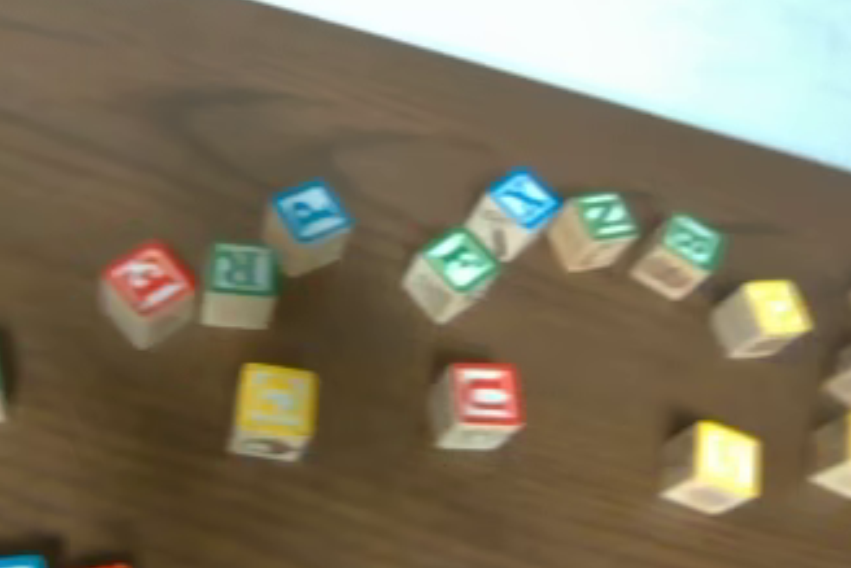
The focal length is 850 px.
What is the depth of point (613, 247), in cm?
44.0
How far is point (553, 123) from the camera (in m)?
0.504
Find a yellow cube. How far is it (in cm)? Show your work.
Pixel: (276, 405)
Edges: (268, 458), (281, 365)
Size in pixels = √((281 − 268)² + (458 − 365)²) = 94 px
True size ≈ 4.0 cm
Distance from the camera = focal length × true size ÷ size in pixels = 850 × 4.0 ÷ 94 = 36.2 cm
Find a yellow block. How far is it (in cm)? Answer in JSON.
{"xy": [725, 447], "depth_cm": 38.9}
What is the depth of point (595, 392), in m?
0.423
